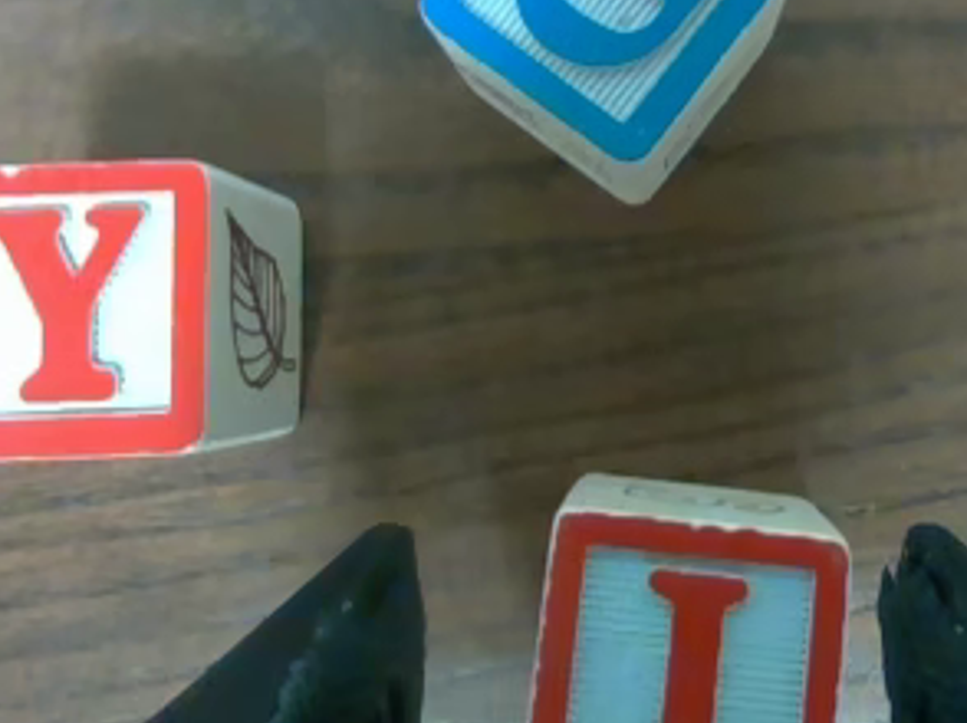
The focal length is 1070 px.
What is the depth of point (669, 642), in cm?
10.0
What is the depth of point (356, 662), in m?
0.075
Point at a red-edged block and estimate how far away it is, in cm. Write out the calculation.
Position in the image: (106, 290)
Opposite edges: (106, 162), (106, 455)
Size in pixels = 455 - 162 = 293 px
Actual size ≈ 3.0 cm
Distance from the camera = focal length × actual size / size in pixels = 1070 × 3.0 / 293 = 11.0 cm
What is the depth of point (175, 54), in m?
0.143
